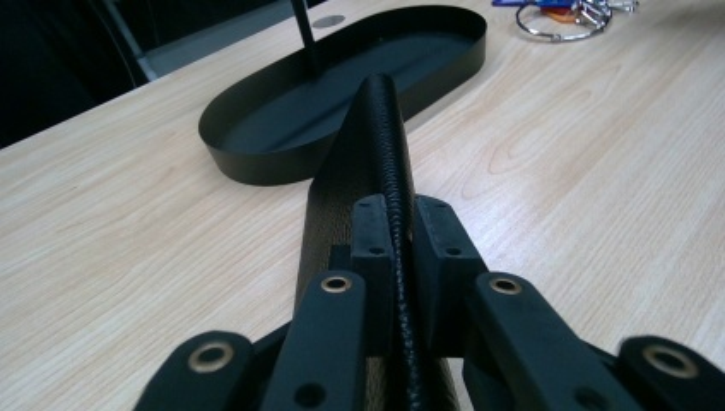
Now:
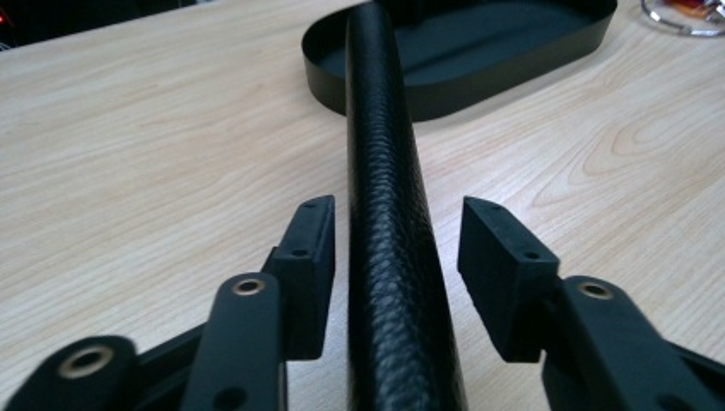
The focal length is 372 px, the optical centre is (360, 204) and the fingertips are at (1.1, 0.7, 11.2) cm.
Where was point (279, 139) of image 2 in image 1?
[186, 220]
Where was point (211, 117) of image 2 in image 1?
[124, 210]
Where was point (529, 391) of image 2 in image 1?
out of view
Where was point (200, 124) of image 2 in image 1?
[114, 219]
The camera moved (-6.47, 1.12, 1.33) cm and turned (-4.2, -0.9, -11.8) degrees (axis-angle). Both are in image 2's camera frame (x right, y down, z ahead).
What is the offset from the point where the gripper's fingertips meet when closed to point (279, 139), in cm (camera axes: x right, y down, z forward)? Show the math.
In image 1: (186, 220)
Lens distortion: small
With the camera's turn undone = (186, 220) rotated by (4.2, 0.9, 11.8) degrees = (196, 158)
Shift in x = 196 − 279 = -83 px
Pixels from centre = 196 − 360 = -164 px
Depth = (focal length × move right − pixels from centre × move ahead) ÷ shift = (372 × (-6.47) − (-164) × 1.33) ÷ (-83) = (-2406.84 − (-218.12)) ÷ (-83) = -2188.72 ÷ (-83) = 26.4 cm
Right of the camera = (x − centre x) × depth ÷ focal length = (279 − 360) × 26.4 ÷ 372 = -5.7 cm
Down from the camera = (y − centre y) × depth ÷ focal length = (139 − 204) × 26.4 ÷ 372 = -4.6 cm
Offset = (right, down, depth) − fingertips = (-5.7, -4.6, 26.4) − (1.1, 0.7, 11.2) = (-6.8, -5.3, 15.2) cm
Between the fingers? no
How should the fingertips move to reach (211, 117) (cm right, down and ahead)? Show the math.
In image 1: (124, 210)
Lens distortion: small
With the camera's turn undone = (124, 210) rotated by (4.2, 0.9, 11.8) degrees = (137, 135)
Shift in x = 137 − 211 = -74 px
Pixels from centre = 137 − 360 = -223 px
Depth = (focal length × move right − pixels from centre × move ahead) ÷ shift = (372 × (-6.47) − (-223) × 1.33) ÷ (-74) = (-2406.84 − (-296.59)) ÷ (-74) = -2110.25 ÷ (-74) = 28.5 cm
Right of the camera ≈ -11.6 cm
Down from the camera ≈ -6.8 cm
Offset = (right, down, depth) − fingertips = (-11.6, -6.8, 28.5) − (1.1, 0.7, 11.2) = (-12.7, -7.5, 17.3) cm
Between the fingers? no
